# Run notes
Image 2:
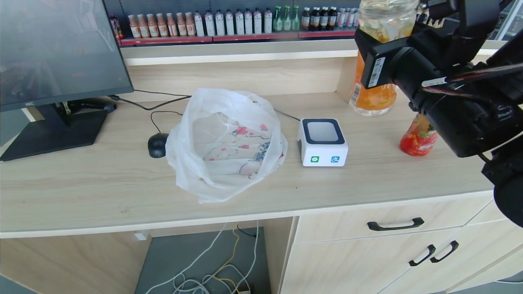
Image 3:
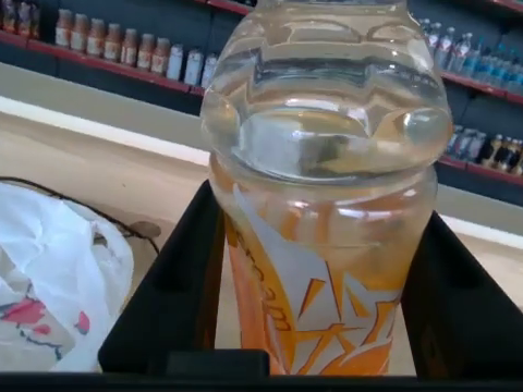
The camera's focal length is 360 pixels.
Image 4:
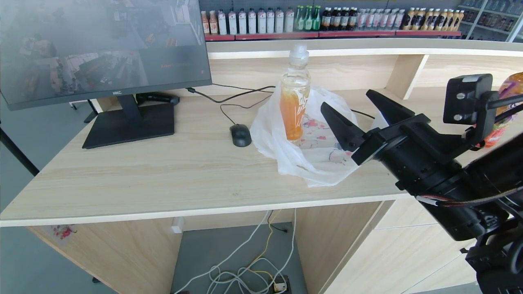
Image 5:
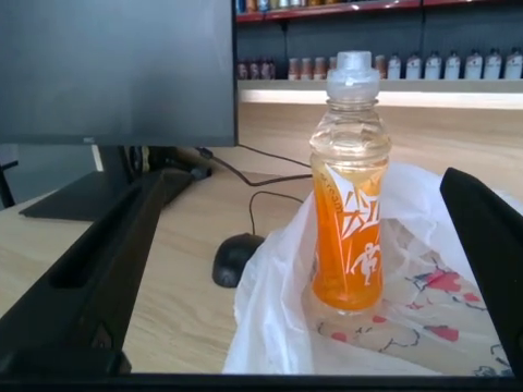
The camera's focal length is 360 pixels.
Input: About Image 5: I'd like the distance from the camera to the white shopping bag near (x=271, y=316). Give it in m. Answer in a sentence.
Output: I'd say 0.272 m.
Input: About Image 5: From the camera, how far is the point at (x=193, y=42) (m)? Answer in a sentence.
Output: The point at (x=193, y=42) sits about 0.509 m away.
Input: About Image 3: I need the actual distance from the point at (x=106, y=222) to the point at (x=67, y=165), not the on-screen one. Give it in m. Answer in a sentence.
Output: It's about 0.194 m.
